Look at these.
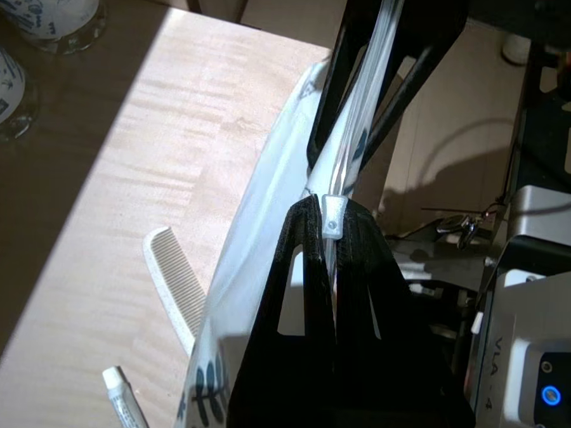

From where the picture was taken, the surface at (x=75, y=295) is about 27.5 cm away.
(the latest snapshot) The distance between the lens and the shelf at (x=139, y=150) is 30.6 cm.
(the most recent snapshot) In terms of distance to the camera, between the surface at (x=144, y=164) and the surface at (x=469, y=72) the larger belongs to the surface at (x=469, y=72).
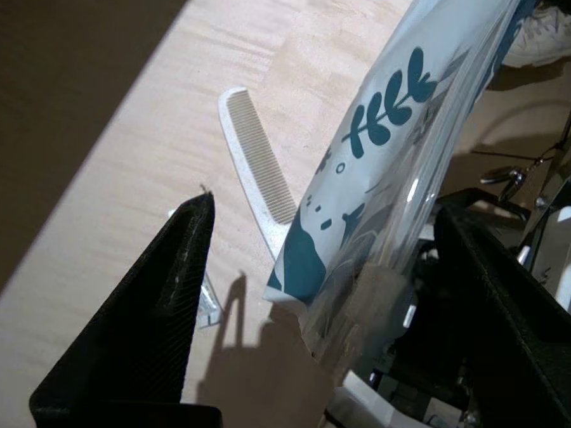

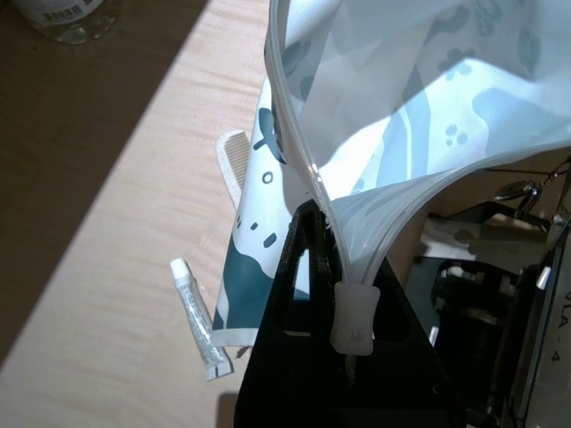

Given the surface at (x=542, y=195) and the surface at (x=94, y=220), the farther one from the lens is the surface at (x=542, y=195).
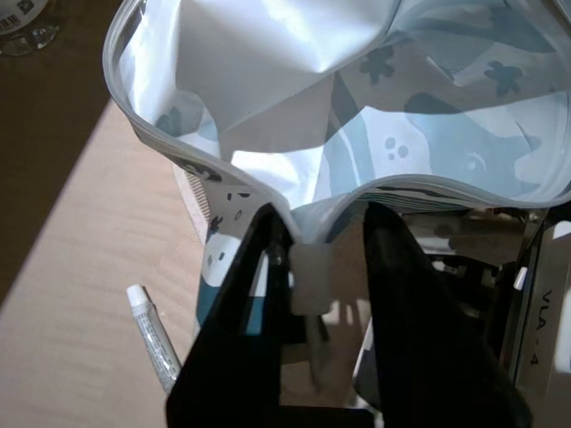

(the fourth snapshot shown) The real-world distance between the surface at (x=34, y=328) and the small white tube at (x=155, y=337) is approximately 7.5 cm.
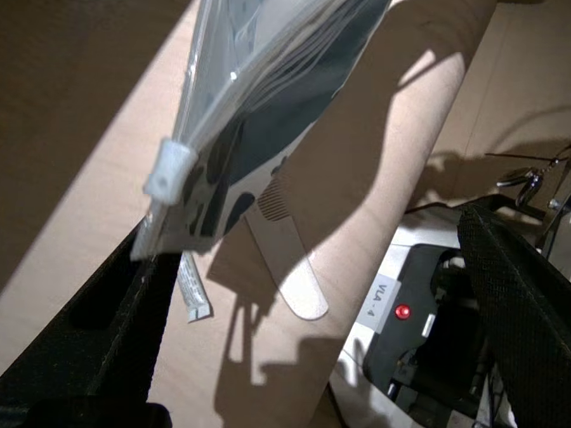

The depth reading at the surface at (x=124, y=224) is 26.9 cm.
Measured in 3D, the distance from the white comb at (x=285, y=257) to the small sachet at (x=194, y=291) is 5.9 cm.
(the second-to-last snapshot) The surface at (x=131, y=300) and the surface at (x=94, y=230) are 5.3 cm apart.
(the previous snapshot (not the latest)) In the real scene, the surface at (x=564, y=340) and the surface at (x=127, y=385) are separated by 29.1 cm, point to point.
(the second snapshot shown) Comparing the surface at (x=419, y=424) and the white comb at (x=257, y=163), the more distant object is the surface at (x=419, y=424).
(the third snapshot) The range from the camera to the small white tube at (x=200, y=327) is 23.9 cm.
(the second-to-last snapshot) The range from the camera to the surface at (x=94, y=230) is 25.3 cm.
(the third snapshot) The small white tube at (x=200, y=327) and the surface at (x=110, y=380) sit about 6.1 cm from each other.
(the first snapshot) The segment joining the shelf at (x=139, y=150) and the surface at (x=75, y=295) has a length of 11.0 cm.
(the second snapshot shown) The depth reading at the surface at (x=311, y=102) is 28.4 cm.
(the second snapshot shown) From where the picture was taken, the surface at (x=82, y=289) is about 25.0 cm away.
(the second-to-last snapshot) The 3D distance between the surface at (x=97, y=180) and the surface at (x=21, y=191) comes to 4.8 cm.
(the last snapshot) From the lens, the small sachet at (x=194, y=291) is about 25.2 cm away.
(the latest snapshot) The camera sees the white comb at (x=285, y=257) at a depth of 25.7 cm.
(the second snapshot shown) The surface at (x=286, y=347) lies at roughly 24.4 cm from the camera.
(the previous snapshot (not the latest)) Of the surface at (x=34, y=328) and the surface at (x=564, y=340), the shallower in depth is the surface at (x=34, y=328).
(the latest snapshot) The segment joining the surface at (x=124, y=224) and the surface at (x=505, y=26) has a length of 121.9 cm.
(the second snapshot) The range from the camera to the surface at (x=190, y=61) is 29.0 cm.
